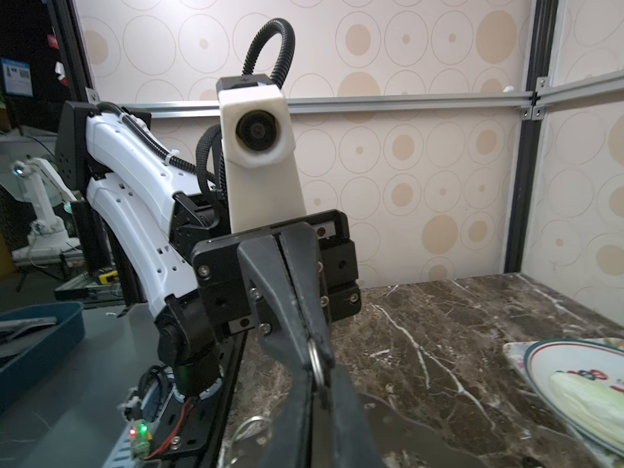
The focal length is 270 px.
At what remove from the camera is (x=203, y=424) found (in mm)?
359

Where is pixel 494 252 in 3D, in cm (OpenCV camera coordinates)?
(53.1, 4.8, 76.7)

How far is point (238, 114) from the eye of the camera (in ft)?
0.41

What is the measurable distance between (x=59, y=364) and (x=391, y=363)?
1.909ft

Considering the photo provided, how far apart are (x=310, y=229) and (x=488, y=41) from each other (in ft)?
2.50

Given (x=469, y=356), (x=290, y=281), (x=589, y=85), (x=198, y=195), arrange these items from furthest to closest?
(x=589, y=85)
(x=469, y=356)
(x=198, y=195)
(x=290, y=281)

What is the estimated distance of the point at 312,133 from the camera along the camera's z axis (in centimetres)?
64.9

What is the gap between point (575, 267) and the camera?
599 millimetres

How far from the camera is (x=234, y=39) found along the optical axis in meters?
0.58

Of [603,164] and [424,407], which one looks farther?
[603,164]

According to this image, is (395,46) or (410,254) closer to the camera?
(395,46)

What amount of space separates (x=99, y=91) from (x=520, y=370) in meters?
0.93

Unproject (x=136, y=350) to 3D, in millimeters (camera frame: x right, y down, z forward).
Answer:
(-328, 204, 526)

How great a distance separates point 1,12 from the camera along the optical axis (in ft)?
1.89

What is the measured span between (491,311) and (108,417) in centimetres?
69.2

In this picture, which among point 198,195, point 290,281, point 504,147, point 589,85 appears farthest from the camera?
point 504,147

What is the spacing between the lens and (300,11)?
581mm

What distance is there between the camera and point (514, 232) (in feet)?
2.41

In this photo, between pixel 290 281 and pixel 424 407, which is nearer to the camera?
pixel 290 281

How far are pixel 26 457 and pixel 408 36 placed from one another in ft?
3.05

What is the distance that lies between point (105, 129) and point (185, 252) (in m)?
0.18

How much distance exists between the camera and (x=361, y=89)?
63.1 centimetres

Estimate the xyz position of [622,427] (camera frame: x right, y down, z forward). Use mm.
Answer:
(337, 196, 284)
